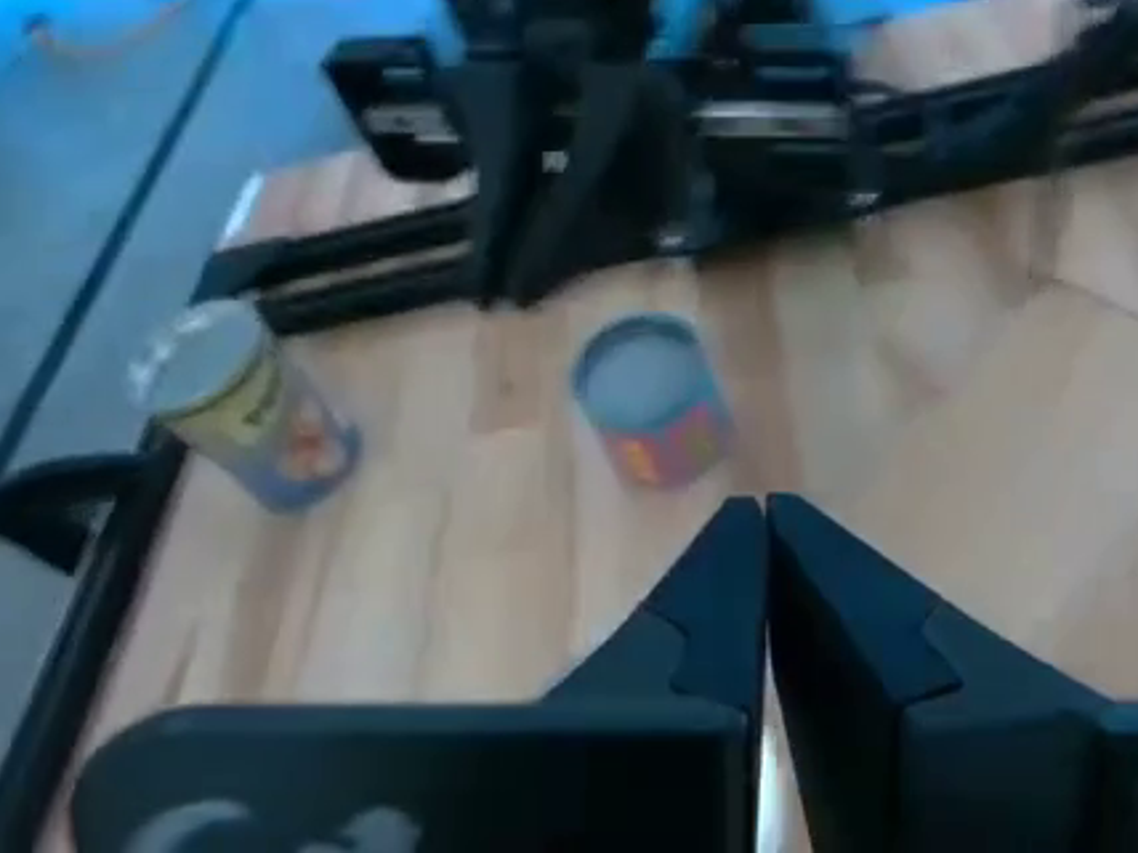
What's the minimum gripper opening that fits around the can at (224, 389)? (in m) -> 0.059m
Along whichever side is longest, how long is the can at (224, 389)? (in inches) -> 4.5in
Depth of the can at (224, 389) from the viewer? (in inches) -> 15.1in
